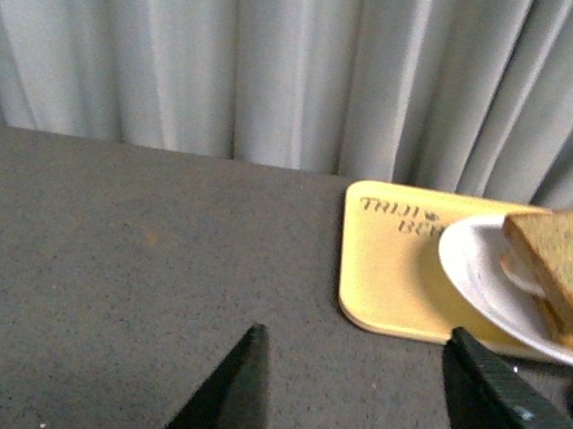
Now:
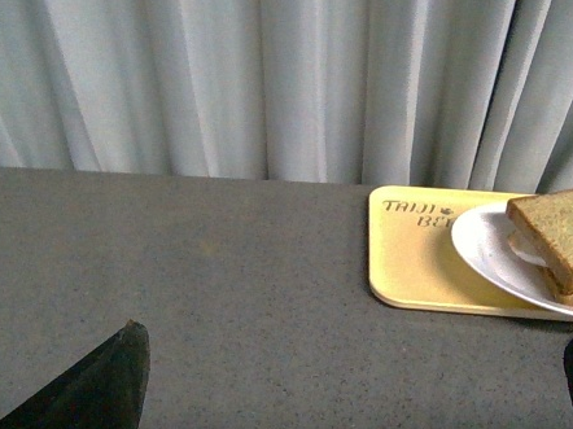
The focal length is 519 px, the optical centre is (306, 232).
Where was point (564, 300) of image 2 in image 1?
[563, 341]
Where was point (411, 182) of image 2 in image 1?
[394, 177]
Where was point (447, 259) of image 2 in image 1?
[430, 277]
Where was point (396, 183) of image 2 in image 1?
[377, 178]
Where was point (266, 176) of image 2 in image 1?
[230, 155]
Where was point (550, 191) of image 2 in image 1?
[548, 204]
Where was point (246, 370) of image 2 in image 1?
[179, 400]
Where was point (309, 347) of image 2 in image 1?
hidden
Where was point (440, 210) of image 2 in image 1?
[424, 215]
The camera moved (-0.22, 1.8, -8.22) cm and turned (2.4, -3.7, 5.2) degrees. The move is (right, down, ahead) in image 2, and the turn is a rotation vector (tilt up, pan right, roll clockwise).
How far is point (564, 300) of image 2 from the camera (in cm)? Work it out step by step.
Same point in image 1: (563, 341)
Lens distortion: small
Without the rotation = (563, 341) rotated by (-2.4, 3.7, -5.2) degrees = (619, 342)
Parallax in x = 619 - 564 = 55 px
Pixels from centre = 619 - 306 = 313 px
Depth = (focal length × move right - pixels from centre × move ahead) / parallax = (519 × (-0.22) - 313 × (-8.22)) / 55 = (-114.18 - (-2572.86)) / 55 = 2458.68 / 55 = 44.7 cm
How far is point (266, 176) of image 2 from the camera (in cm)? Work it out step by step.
Same point in image 1: (230, 155)
Lens distortion: small
Without the rotation = (230, 155) rotated by (-2.4, 3.7, -5.2) degrees = (259, 183)
Parallax in x = 259 - 266 = -7 px, too small to triangulate
Depth ≈ 72.0 cm
